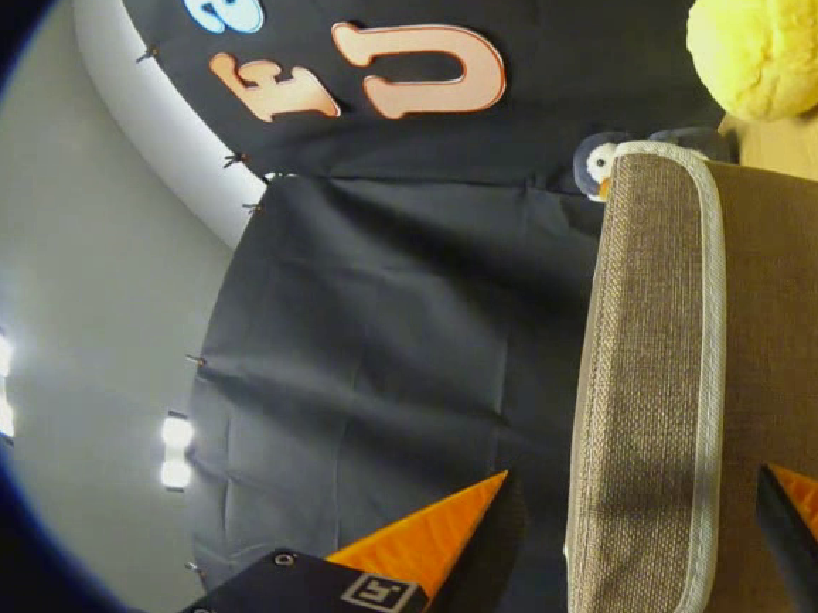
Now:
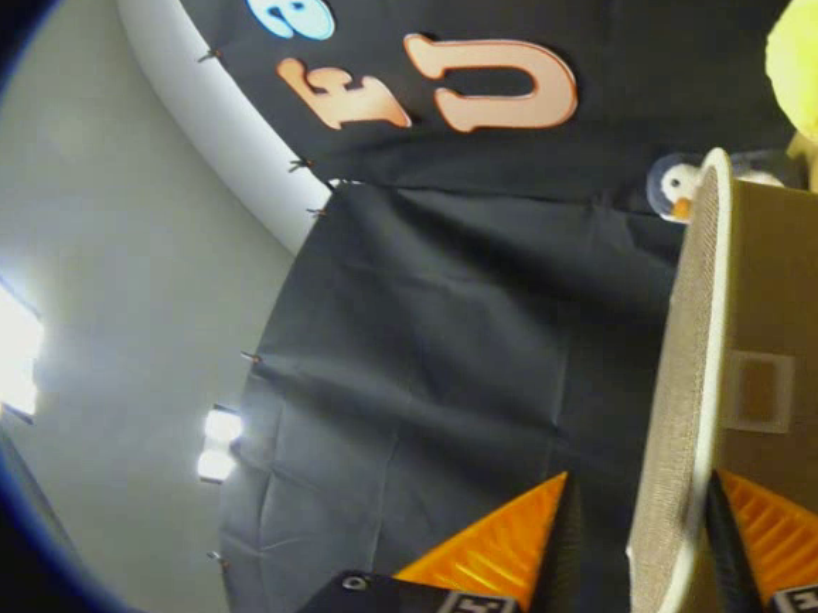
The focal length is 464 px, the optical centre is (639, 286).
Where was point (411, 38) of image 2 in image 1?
[338, 27]
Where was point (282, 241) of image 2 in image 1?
[221, 238]
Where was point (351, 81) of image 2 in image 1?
[281, 73]
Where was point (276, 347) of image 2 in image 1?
[220, 348]
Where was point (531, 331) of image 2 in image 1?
[468, 319]
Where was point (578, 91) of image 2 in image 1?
[506, 73]
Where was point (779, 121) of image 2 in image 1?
[706, 97]
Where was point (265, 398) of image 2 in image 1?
[212, 401]
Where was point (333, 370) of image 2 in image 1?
[277, 368]
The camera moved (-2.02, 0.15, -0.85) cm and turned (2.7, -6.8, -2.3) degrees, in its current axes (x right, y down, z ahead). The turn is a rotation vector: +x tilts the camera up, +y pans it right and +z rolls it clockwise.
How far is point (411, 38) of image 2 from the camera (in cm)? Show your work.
Same point in image 1: (338, 27)
Lens distortion: too large to triangulate
Depth ≈ 62.0 cm
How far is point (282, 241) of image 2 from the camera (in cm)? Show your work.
Same point in image 1: (221, 238)
Lens distortion: too large to triangulate
Depth ≈ 219.0 cm
